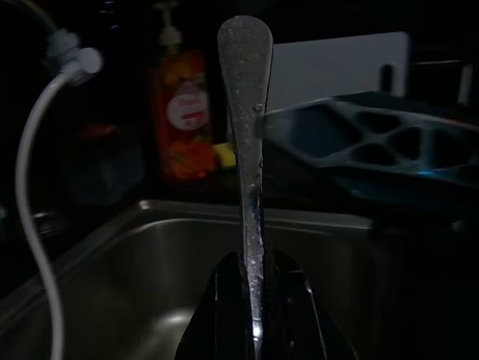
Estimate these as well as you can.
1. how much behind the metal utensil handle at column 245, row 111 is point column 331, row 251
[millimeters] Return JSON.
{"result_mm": 434}
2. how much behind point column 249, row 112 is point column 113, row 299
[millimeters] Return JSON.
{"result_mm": 444}
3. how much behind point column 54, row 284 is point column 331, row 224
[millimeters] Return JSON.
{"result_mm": 92}
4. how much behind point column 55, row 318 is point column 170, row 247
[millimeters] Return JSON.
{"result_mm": 164}
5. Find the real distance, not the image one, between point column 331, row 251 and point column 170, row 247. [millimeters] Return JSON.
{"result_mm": 229}
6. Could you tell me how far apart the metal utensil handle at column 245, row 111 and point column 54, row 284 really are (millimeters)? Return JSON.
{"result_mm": 429}
